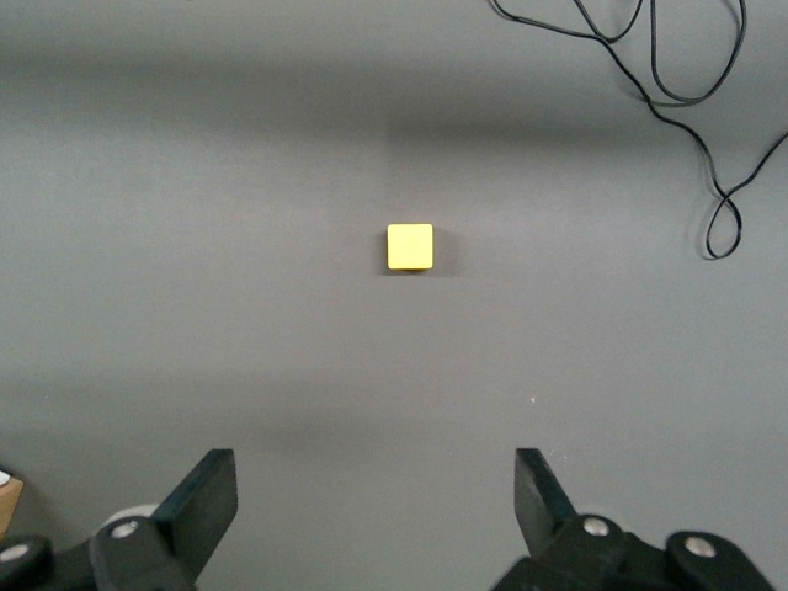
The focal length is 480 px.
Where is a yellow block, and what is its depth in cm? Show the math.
Pixel: (409, 240)
Endpoints: (410, 224), (410, 269)
Apparent size = 269 − 224 = 45 px
True size ≈ 5.0 cm
Depth = focal length × true size ÷ apparent size = 480 × 5.0 ÷ 45 = 53.3 cm
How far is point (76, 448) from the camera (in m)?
0.643
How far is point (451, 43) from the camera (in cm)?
56.7
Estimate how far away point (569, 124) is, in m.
0.566
